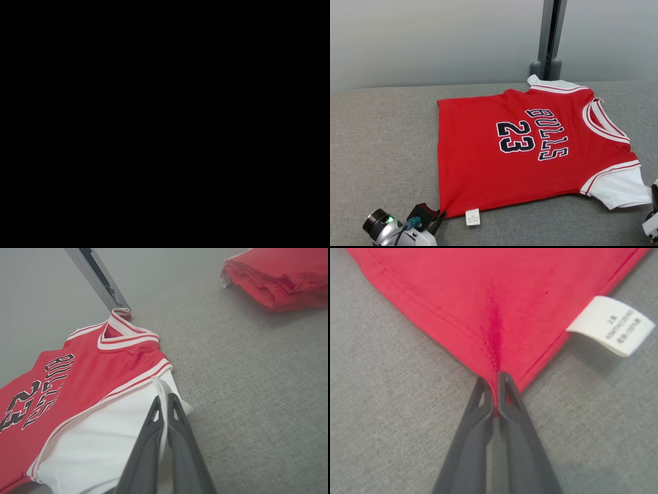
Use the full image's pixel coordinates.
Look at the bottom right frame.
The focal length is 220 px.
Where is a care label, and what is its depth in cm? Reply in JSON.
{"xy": [611, 325], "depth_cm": 9.8}
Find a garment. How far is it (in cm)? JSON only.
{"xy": [482, 260], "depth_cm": 15.8}
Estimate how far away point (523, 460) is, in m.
0.062
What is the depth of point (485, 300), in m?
0.139
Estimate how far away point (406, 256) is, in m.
0.178
